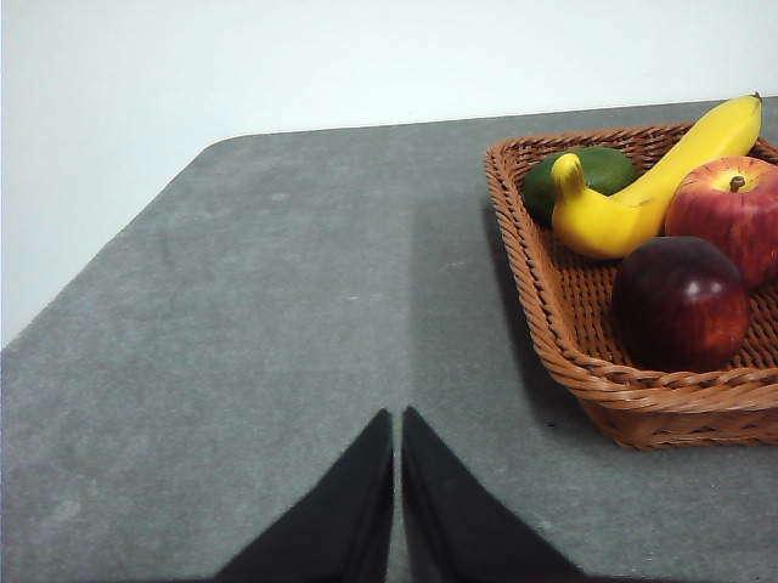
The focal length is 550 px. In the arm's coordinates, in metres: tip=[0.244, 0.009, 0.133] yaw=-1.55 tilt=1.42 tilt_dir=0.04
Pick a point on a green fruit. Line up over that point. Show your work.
Green fruit: at (609, 170)
Going straight down, the gripper lands: below the image
Gap right in the image ≈ 0.141 m
Gap up in the image ≈ 0.284 m
Image right, in the arm's axes = (cos(yaw), sin(yaw)) = (cos(-1.55), sin(-1.55)) = (0.021, -1.000)
Image up, in the arm's axes = (-sin(yaw), cos(yaw)) = (1.000, 0.021)
Move = gap right * image right + gap up * image up = 0.141 * (0.021, -1.000) + 0.284 * (1.000, 0.021) = (0.287, -0.135) m
Target = tip + move = (0.244, 0.009) + (0.287, -0.135) = (0.531, -0.126) m
Length of the move = sqrt(0.287^2 + (-0.135)^2) = 0.317 m
Lined up before moving (within 0.02 m)? 0.317 >= 0.02, so no
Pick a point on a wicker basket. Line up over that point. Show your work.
Wicker basket: at (649, 409)
Going straight down, the gripper lands: below the image
Gap right in the image ≈ 0.085 m
Gap up in the image ≈ 0.062 m
Image right, in the arm's axes = (cos(yaw), sin(yaw)) = (cos(-1.55), sin(-1.55)) = (0.021, -1.000)
Image up, in the arm's axes = (-sin(yaw), cos(yaw)) = (1.000, 0.021)
Move = gap right * image right + gap up * image up = 0.085 * (0.021, -1.000) + 0.062 * (1.000, 0.021) = (0.064, -0.084) m
Target = tip + move = (0.244, 0.009) + (0.064, -0.084) = (0.308, -0.075) m
Length of the move = sqrt(0.064^2 + (-0.084)^2) = 0.106 m
Lined up before moving (within 0.02 m)? 0.106 >= 0.02, so no
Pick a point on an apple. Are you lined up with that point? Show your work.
Apple: at (678, 298)
Going straight down, the gripper lands: below the image
Gap right in the image ≈ 0.121 m
Gap up in the image ≈ 0.125 m
Image right, in the arm's axes = (cos(yaw), sin(yaw)) = (cos(-1.55), sin(-1.55)) = (0.021, -1.000)
Image up, in the arm's axes = (-sin(yaw), cos(yaw)) = (1.000, 0.021)
Move = gap right * image right + gap up * image up = 0.121 * (0.021, -1.000) + 0.125 * (1.000, 0.021) = (0.128, -0.118) m
Target = tip + move = (0.244, 0.009) + (0.128, -0.118) = (0.372, -0.109) m
Length of the move = sqrt(0.128^2 + (-0.118)^2) = 0.174 m
Lined up (within 0.02 m)? 0.174 >= 0.02, so no
